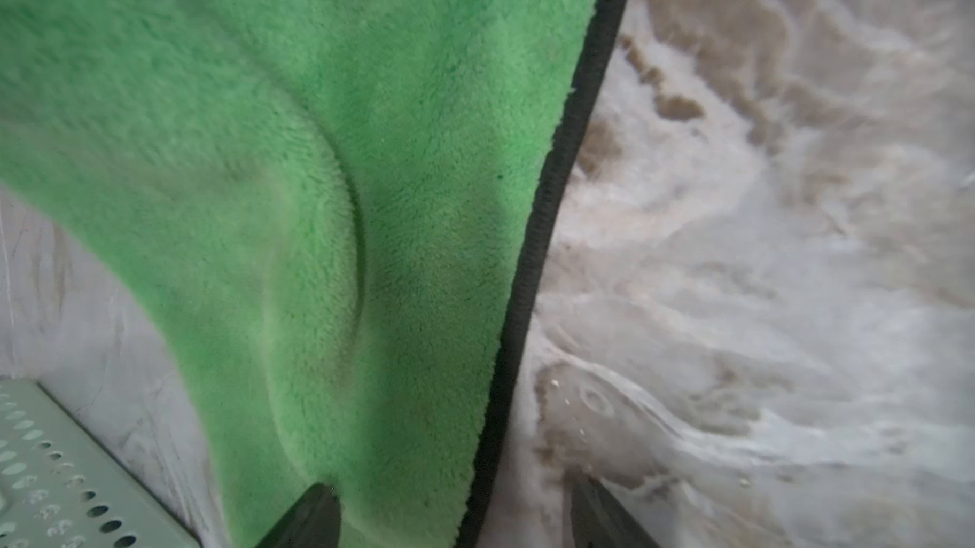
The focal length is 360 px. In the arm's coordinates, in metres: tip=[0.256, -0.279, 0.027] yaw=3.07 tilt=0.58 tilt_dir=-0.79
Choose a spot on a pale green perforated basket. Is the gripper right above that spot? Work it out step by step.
Pale green perforated basket: pixel (61, 533)
Going straight down, the gripper lands at: (470, 479)
Gap right in the image ~ -0.213 m
Gap up in the image ~ -0.068 m
Image right, in the arm's axes = (cos(yaw), sin(yaw)) = (cos(3.07), sin(3.07)) = (-0.997, 0.072)
Image up, in the arm's axes = (-sin(yaw), cos(yaw)) = (-0.072, -0.997)
Move = gap right * image right + gap up * image up = -0.213 * (-0.997, 0.072) + (-0.068) * (-0.072, -0.997) = (0.217, 0.052) m
New position = tip + move = (0.256, -0.279) + (0.217, 0.052) = (0.473, -0.227) m
Distance to move = sqrt(0.217**2 + 0.052**2) = 0.223 m
Lined up (within 0.02 m)? 0.223 >= 0.02, so no
